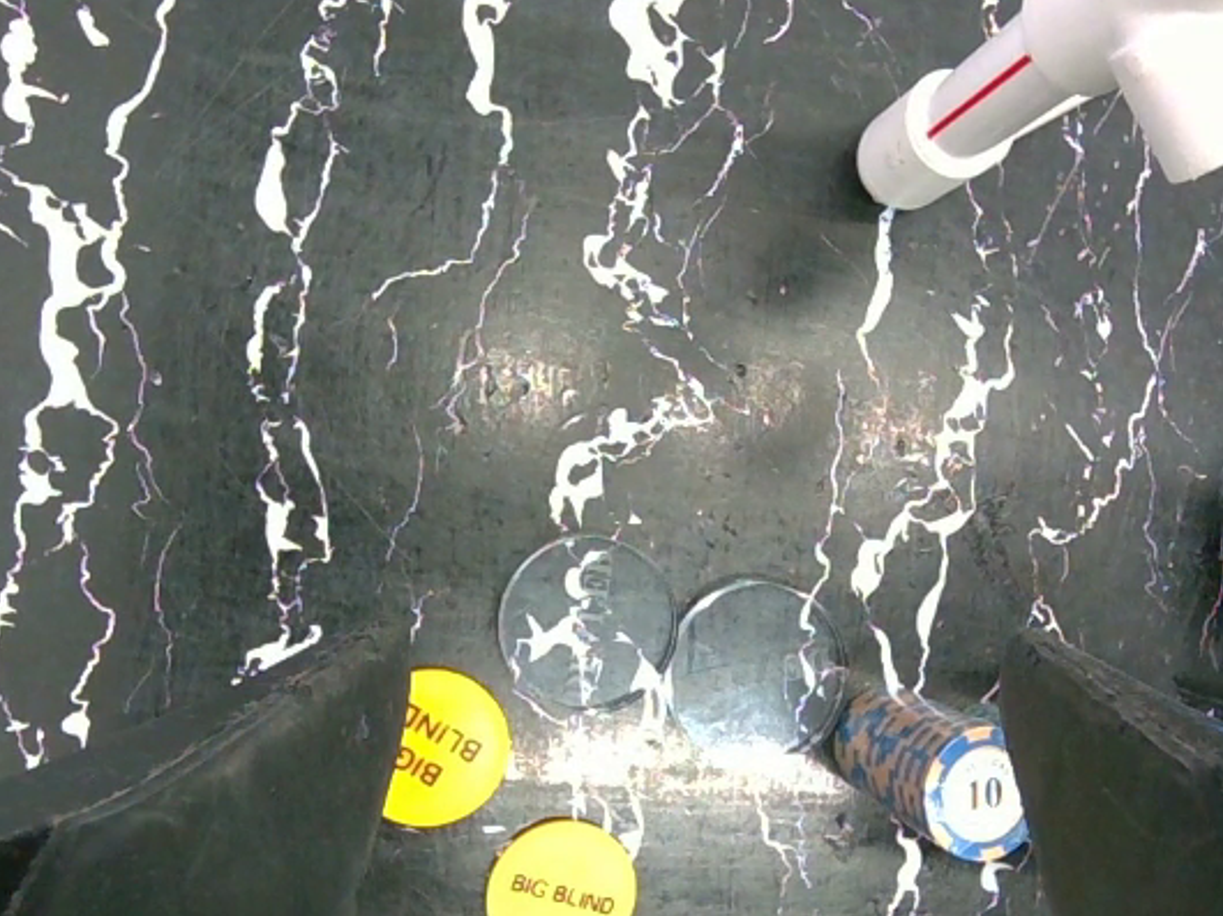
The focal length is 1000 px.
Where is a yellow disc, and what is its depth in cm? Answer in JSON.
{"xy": [559, 901], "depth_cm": 32.0}
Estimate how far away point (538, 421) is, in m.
0.319
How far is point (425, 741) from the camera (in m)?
0.308
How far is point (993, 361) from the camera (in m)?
0.363
